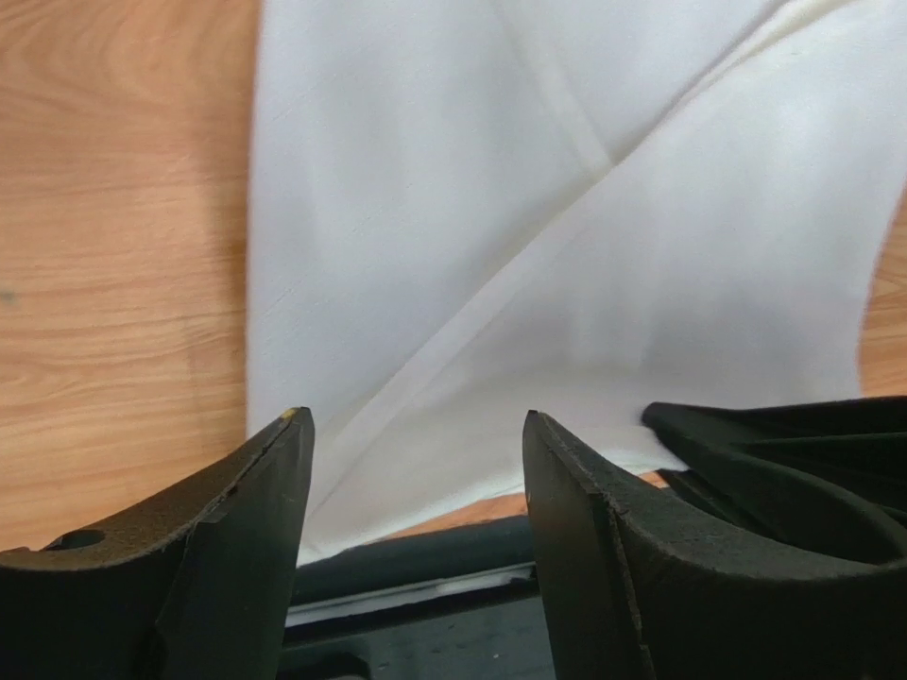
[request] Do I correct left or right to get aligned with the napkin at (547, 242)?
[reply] Right
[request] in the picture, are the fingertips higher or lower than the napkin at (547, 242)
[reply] Lower
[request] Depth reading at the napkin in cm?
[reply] Around 20.4 cm
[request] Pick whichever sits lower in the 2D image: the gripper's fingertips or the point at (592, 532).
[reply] The point at (592, 532)
